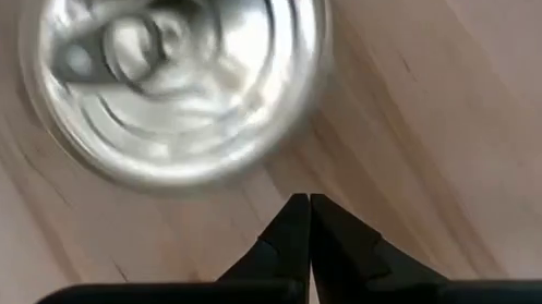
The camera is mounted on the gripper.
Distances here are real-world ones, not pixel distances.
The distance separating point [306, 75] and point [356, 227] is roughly 6.5cm.
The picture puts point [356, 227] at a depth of 8.0cm.
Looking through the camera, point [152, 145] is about 13.6cm away.
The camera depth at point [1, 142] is 15.3cm.
